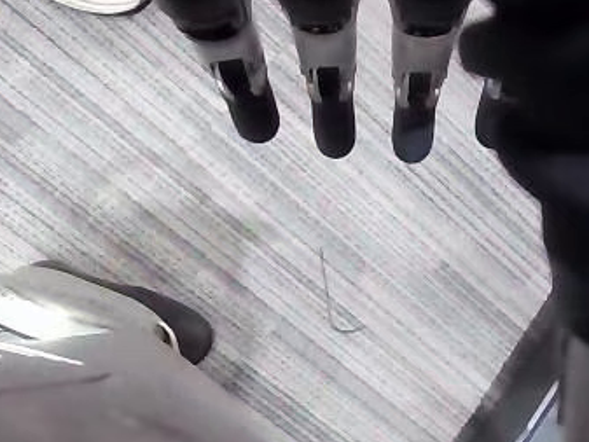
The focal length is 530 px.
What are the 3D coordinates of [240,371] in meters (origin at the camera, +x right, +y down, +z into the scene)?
(-0.058, 0.163, 0.581)

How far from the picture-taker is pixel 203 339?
57.5cm

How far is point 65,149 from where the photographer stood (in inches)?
23.49

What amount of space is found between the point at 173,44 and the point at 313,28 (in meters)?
0.528

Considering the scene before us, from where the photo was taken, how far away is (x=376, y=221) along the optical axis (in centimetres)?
62.2

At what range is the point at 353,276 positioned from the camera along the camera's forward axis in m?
0.610

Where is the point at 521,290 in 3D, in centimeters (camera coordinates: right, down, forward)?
(28.8, 8.7, 63.0)

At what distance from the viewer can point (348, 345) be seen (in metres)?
0.598

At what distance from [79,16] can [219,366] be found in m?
0.389

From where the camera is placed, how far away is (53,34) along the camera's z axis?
2.011ft

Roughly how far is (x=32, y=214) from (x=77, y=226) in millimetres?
41

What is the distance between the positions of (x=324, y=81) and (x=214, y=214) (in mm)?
451

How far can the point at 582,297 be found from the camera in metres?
0.064

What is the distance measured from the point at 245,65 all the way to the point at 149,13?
1.715ft

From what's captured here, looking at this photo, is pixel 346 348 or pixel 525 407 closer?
pixel 525 407

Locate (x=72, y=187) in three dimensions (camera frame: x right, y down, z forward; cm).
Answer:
(-21.8, -3.0, 59.1)

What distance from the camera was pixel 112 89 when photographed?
0.611 meters

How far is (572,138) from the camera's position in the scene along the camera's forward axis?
0.058m

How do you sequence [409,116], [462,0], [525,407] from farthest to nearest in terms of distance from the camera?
[525,407]
[409,116]
[462,0]

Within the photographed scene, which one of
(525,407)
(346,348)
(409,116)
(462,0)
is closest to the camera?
(462,0)

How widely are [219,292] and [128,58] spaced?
0.262 metres

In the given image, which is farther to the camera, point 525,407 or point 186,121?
point 186,121

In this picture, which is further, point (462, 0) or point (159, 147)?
point (159, 147)
